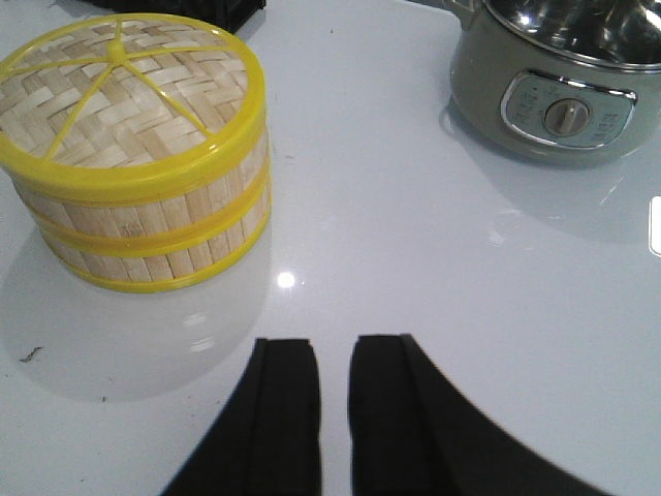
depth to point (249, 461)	0.077 metres
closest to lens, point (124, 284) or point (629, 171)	point (124, 284)
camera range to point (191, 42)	0.434 metres
